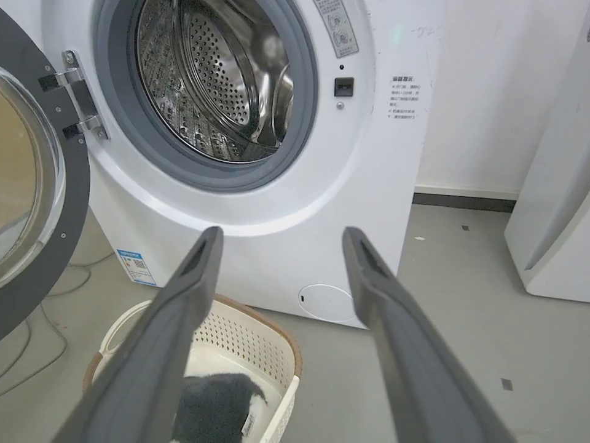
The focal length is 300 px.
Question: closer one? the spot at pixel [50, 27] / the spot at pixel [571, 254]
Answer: The spot at pixel [50, 27] is closest.

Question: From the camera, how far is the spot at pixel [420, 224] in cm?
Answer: About 90.6 cm.

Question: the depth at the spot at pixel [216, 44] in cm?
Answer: The spot at pixel [216, 44] sits about 70.1 cm away.

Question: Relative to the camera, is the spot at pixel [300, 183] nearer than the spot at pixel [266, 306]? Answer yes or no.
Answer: yes

